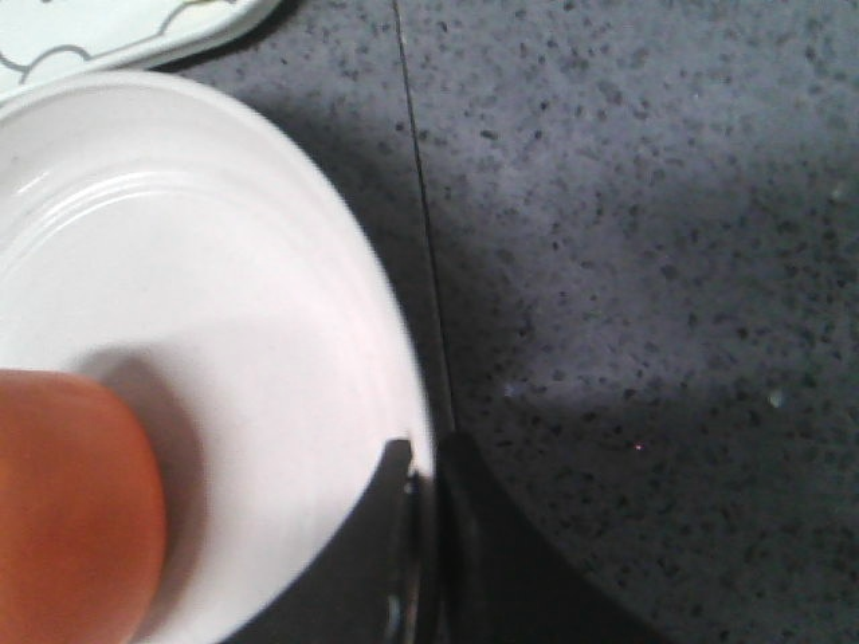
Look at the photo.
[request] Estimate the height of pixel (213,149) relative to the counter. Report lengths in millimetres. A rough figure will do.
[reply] Around 24 mm
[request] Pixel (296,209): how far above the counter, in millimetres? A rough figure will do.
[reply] Around 23 mm
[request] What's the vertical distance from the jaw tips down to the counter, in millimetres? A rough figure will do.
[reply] Around 32 mm
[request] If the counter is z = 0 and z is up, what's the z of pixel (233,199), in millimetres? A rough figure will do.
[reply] Around 18 mm
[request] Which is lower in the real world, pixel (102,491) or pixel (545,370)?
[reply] Pixel (545,370)
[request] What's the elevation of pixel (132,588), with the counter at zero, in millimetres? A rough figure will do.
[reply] Around 27 mm
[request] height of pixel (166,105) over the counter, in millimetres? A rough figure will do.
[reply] Around 32 mm
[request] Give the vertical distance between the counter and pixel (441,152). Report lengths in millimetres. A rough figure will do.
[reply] Around 0 mm
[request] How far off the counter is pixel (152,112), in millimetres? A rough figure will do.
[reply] Around 30 mm
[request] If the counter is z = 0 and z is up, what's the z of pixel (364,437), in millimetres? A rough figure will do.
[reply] Around 19 mm
